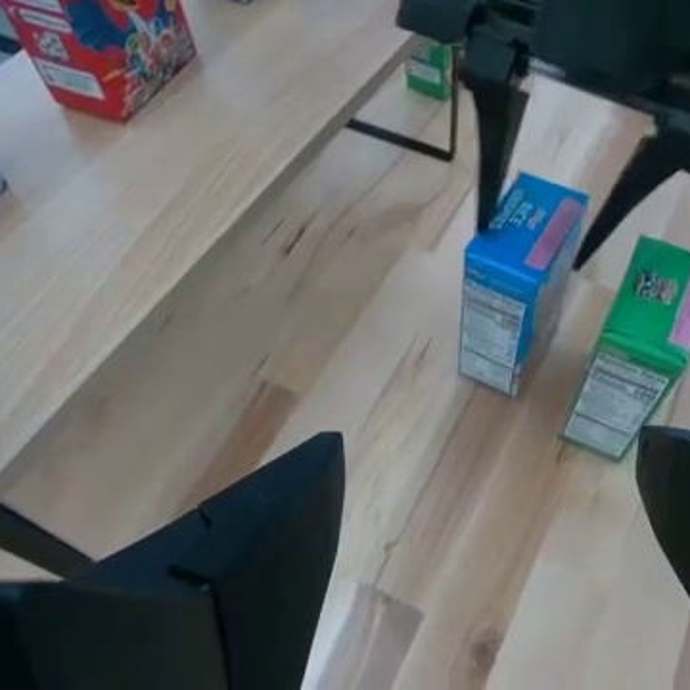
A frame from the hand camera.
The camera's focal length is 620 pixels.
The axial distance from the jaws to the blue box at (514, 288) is 20.6 centimetres.
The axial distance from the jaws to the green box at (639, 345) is 17.8 centimetres.
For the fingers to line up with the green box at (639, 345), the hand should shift 8.6 centimetres to the right.
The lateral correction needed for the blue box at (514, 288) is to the right.
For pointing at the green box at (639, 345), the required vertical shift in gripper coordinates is down.
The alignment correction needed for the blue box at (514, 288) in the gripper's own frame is 3.0 centimetres to the right and 2.1 centimetres down.
